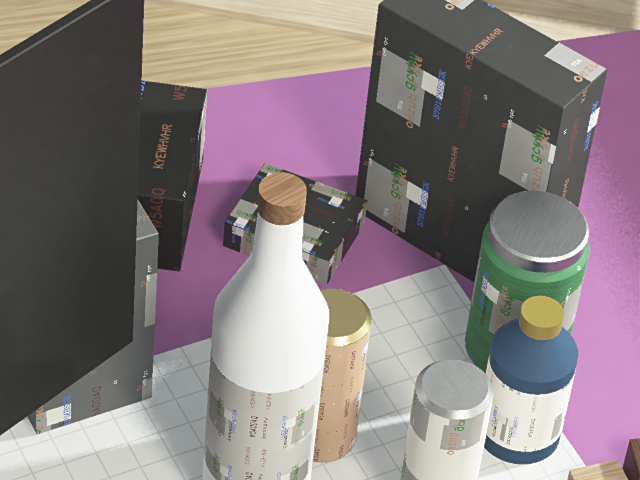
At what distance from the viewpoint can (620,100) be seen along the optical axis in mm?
2123

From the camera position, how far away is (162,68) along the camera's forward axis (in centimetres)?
304.4

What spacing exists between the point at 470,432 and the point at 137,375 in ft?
0.867

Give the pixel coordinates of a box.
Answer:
[469, 122]

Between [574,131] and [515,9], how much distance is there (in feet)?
4.370

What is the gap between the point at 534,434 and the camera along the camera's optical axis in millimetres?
1818

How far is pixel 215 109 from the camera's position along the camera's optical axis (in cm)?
207.8

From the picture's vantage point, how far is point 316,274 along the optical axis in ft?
6.386

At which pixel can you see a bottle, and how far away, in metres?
[267,351], 1.646 metres

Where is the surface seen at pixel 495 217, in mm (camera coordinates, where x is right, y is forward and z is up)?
(125, 1821, 16)

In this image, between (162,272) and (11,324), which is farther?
(162,272)

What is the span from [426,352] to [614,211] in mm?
223

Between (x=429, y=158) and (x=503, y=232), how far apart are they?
128 millimetres

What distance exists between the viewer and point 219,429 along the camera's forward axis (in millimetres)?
1721

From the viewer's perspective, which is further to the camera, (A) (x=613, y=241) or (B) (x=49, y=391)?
(A) (x=613, y=241)

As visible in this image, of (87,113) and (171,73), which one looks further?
(171,73)

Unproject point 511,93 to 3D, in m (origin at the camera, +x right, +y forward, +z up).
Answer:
(0.137, 1.818, 0.105)

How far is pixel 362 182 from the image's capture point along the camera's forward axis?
6.506ft

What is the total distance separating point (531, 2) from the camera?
3160 mm
